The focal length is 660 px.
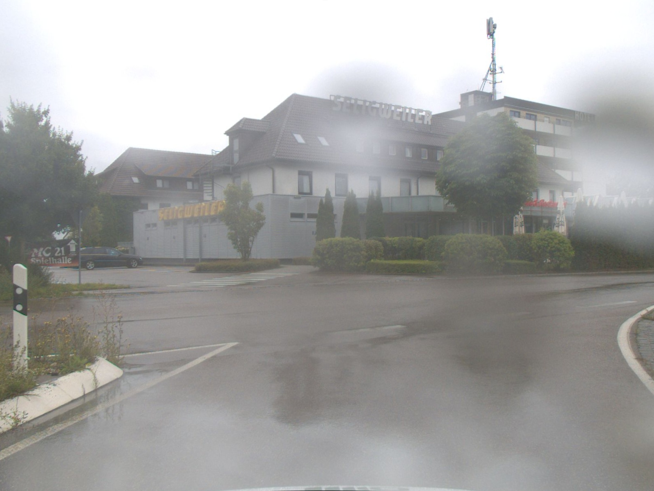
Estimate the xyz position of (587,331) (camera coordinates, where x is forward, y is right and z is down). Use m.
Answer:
(10.21, 4.02, 1.26)

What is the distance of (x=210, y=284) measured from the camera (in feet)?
79.3

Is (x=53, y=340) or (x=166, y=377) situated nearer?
(x=53, y=340)

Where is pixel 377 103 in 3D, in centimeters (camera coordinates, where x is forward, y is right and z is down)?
(5432, 418, -1112)

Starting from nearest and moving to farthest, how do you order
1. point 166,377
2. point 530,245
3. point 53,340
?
1. point 53,340
2. point 166,377
3. point 530,245

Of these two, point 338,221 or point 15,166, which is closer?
point 15,166

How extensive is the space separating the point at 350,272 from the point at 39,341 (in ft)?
72.7

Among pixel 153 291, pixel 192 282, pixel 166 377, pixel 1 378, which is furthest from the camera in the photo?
pixel 192 282

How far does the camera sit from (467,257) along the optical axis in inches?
1079

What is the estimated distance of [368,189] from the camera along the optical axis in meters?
48.9

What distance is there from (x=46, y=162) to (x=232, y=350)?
52.6 ft

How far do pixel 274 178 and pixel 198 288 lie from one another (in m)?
22.4

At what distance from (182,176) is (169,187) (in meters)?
2.04

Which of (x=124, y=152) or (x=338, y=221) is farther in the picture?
(x=124, y=152)

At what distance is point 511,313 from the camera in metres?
13.0

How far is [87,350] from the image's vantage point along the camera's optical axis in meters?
7.49

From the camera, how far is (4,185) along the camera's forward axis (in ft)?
71.1

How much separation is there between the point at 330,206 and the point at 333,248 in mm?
7526

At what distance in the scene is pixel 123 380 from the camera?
7.16 m

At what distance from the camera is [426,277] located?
25.4 metres

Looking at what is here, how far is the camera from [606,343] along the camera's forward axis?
905 cm

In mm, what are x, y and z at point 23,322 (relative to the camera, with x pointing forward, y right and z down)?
(6604, -3039, 735)

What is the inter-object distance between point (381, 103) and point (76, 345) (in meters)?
48.8
